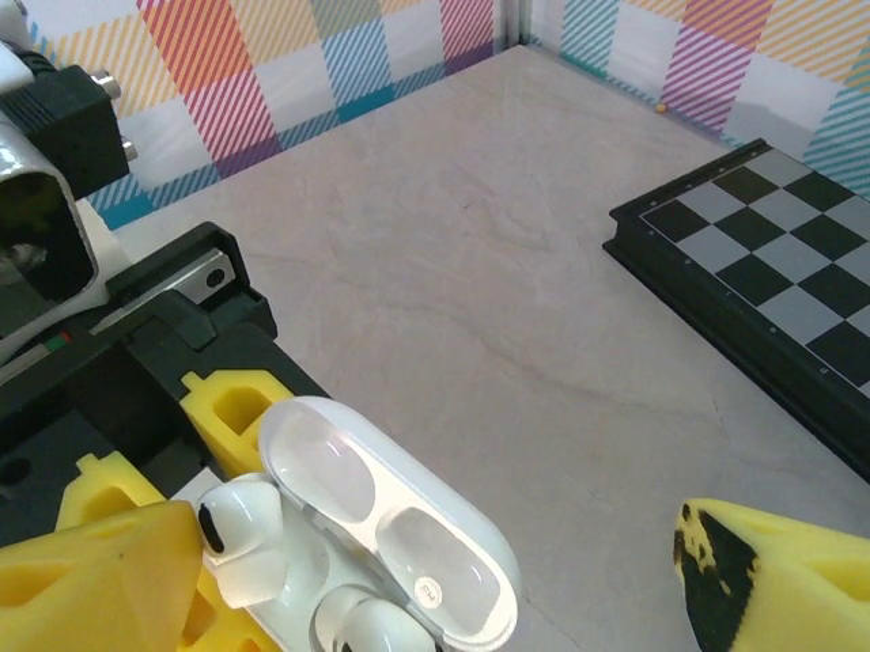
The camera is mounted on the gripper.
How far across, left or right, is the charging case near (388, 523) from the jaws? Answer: left: 0.4 inches
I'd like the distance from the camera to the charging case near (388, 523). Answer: about 3.9 inches
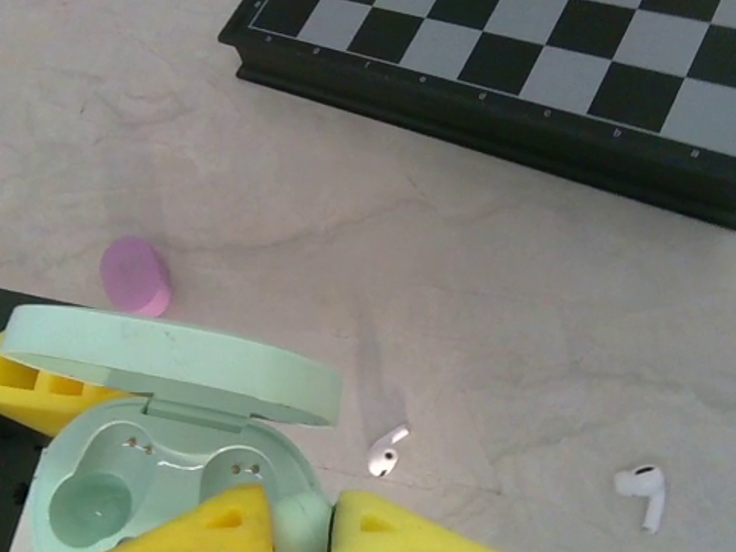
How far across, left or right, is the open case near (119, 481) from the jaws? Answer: left: 1.3 inches
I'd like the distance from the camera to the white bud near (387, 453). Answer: about 13.2 inches
